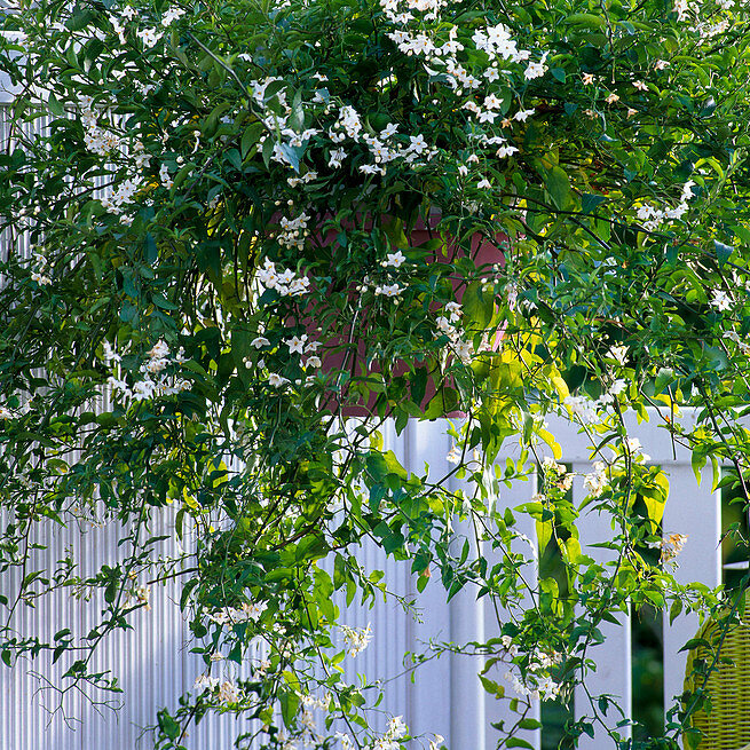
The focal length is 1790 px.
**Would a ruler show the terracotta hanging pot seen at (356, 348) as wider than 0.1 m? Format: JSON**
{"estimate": true}

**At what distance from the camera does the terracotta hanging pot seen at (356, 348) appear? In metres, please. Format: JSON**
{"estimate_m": 1.8}

